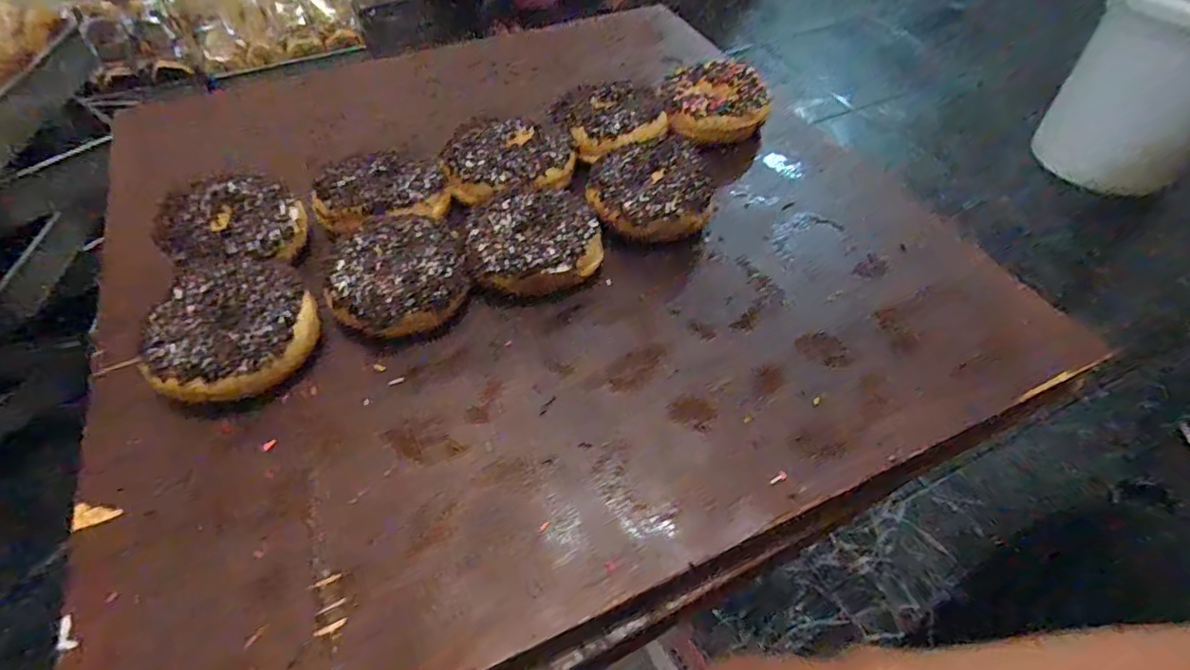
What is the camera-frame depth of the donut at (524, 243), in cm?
39.3
